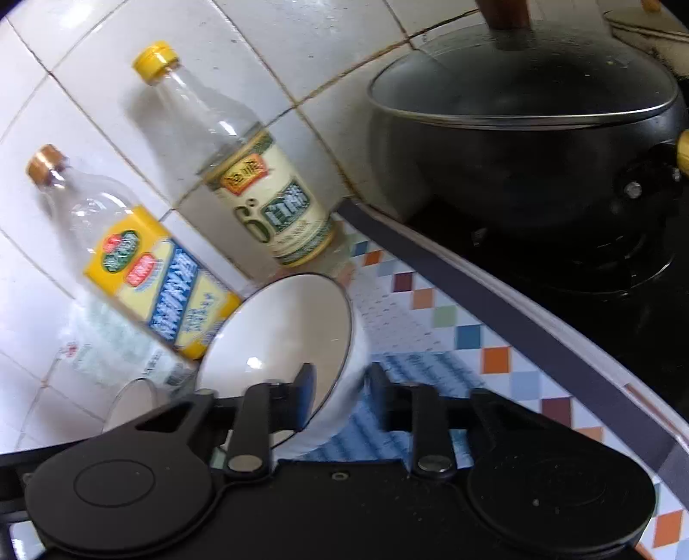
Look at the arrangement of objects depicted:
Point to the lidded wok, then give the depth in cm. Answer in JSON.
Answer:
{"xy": [517, 142], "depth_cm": 12.7}

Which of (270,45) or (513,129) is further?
(270,45)

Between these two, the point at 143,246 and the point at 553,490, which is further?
the point at 143,246

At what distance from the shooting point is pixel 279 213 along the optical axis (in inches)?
8.86

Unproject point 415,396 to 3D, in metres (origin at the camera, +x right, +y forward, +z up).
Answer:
(0.022, 0.087, -0.029)

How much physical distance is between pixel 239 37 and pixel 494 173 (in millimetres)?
244

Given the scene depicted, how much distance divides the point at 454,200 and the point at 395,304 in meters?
0.088

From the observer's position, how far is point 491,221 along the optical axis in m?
0.193

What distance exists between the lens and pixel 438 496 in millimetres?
47

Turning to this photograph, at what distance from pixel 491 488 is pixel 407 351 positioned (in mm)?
143

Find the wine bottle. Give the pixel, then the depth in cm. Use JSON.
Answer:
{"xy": [142, 267], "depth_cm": 20.6}

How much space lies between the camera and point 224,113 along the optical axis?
0.187m

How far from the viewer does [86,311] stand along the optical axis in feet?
0.800

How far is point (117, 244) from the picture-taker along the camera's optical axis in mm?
190

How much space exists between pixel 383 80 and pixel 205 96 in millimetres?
138

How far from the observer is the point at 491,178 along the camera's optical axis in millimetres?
161

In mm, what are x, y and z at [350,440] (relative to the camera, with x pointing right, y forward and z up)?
(7, 167, -81)

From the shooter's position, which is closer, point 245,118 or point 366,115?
point 245,118

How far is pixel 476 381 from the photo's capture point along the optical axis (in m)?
0.150
